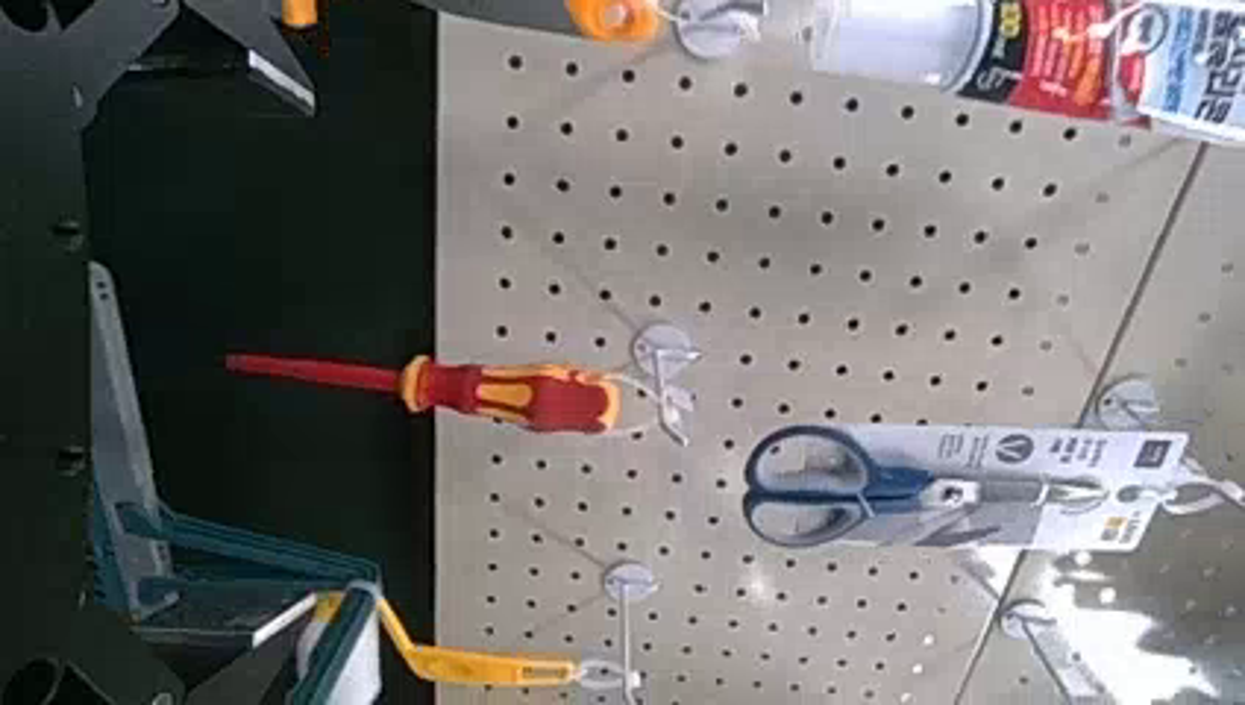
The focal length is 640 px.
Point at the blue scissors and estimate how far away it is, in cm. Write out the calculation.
Pixel: (823, 489)
Opposite edges: (750, 486), (1099, 486)
Size in pixels = 1099 - 750 = 349 px
Actual size ≈ 16.9 cm
Depth = focal length * actual size / size in pixels = 640 * 16.9 / 349 = 31.0 cm
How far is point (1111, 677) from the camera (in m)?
0.47
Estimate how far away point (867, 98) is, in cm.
32.3
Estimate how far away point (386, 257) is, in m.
0.37
